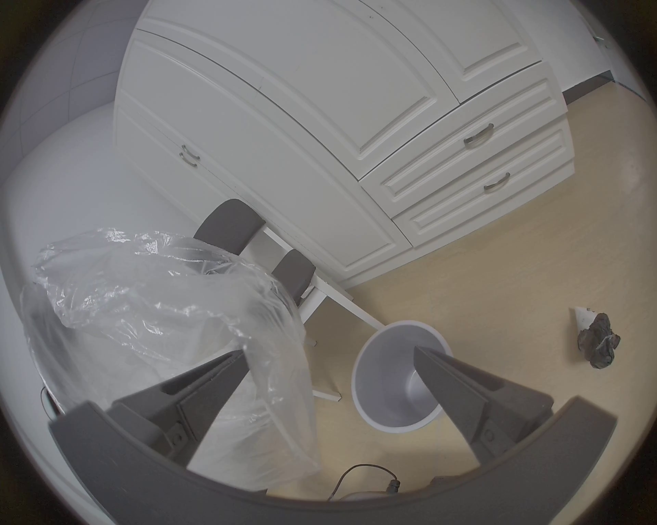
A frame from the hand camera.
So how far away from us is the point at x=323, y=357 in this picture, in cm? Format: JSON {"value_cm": 82.5}
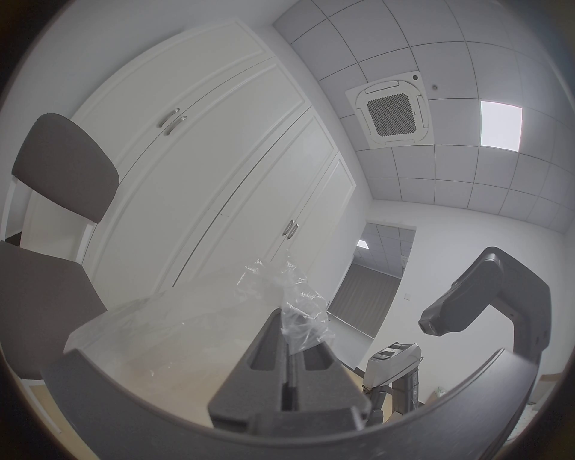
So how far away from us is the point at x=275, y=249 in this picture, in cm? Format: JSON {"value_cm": 88.6}
